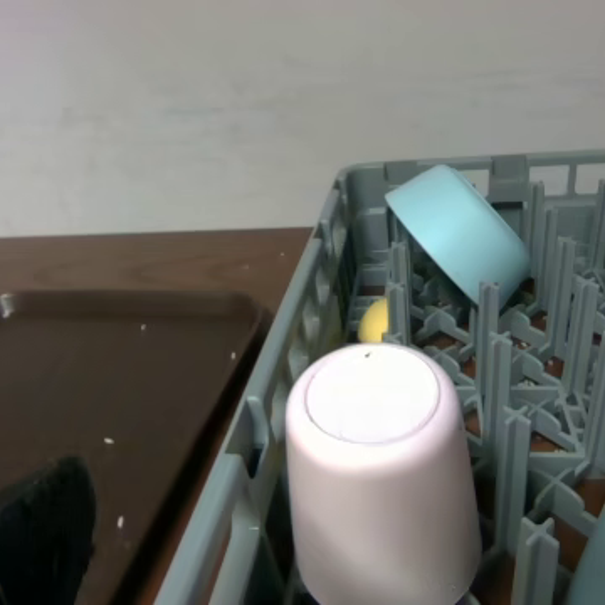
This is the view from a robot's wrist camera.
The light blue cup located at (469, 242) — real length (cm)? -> 10.3 centimetres, roughly.
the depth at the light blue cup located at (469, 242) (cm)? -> 34.5 centimetres.
